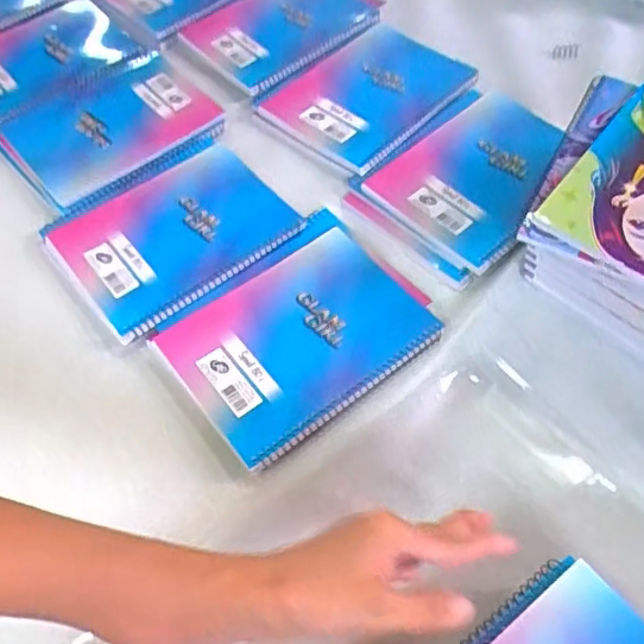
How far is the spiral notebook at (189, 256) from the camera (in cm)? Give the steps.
Edge pixels: (78, 293), (254, 174)
Real span ≈ 20.2 cm
Span in pixels = sqrt((254 - 78)^2 + (293 - 174)^2) = 212 px
Focal length ≈ 660 px
Distance from the camera = focal length * real span / span in pixels = 660 * 20.2 / 212 = 62.9 cm
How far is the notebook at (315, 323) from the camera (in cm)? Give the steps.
Edge pixels: (201, 411), (386, 270)
Real span ≈ 19.8 cm
Span in pixels = sqrt((386 - 201)^2 + (411 - 270)^2) = 233 px
Distance from the camera = focal length * real span / span in pixels = 660 * 19.8 / 233 = 56.1 cm
